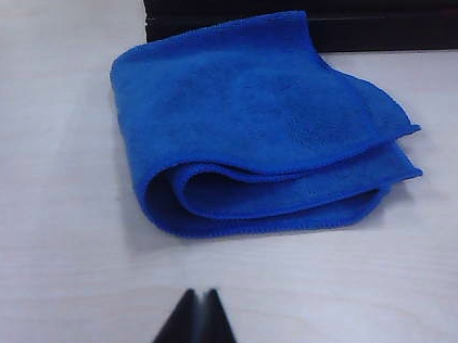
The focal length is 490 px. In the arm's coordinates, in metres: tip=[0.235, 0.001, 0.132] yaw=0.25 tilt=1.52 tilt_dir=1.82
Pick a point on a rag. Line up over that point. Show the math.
Rag: at (257, 122)
Where the gripper would land: below the image
Gap right in the image ≈ 0.009 m
Gap up in the image ≈ 0.177 m
Image right, in the arm's axes = (cos(yaw), sin(yaw)) = (cos(0.25), sin(0.25)) = (0.969, 0.247)
Image up, in the arm's axes = (-sin(yaw), cos(yaw)) = (-0.247, 0.969)
Move = gap right * image right + gap up * image up = 0.009 * (0.969, 0.247) + 0.177 * (-0.247, 0.969) = (-0.035, 0.174) m
Target = tip + move = (0.235, 0.001) + (-0.035, 0.174) = (0.200, 0.175) m
Length of the move = sqrt((-0.035)^2 + 0.174^2) = 0.177 m
Lined up to begin with (within 0.02 m)? 0.177 >= 0.02, so no
